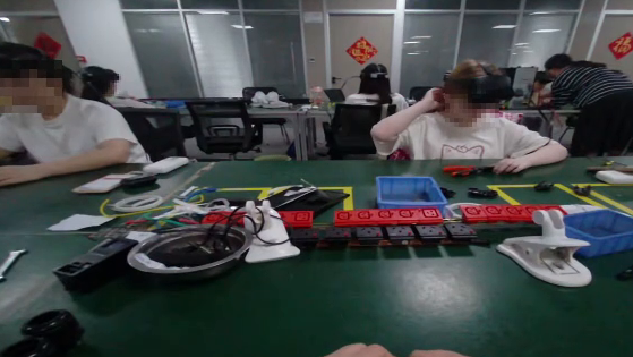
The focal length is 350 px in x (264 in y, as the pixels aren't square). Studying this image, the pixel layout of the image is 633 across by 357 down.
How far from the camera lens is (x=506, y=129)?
122.8cm

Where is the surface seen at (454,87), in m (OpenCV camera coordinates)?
(0.475, -0.409, 1.204)

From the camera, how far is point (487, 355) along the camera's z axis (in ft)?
1.079

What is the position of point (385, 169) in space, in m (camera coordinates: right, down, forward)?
(0.249, -0.038, 1.238)

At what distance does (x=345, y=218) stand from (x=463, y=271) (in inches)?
9.06

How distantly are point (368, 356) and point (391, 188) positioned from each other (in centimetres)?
61.1

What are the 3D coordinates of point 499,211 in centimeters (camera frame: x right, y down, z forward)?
(33.6, 7.9, 60.9)

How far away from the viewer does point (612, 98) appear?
2.827 m

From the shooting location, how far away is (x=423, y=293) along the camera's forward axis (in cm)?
44.0

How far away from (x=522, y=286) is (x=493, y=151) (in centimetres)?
95.2

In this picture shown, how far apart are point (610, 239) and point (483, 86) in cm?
78.9

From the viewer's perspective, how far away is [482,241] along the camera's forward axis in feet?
1.892

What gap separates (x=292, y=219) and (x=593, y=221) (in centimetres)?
55.1

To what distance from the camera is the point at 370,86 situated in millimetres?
2413

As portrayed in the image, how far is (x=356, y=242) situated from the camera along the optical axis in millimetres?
572

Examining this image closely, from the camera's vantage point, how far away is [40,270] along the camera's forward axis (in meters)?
0.566

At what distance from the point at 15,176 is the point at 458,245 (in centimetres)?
118.0

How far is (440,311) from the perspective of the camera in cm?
40.2
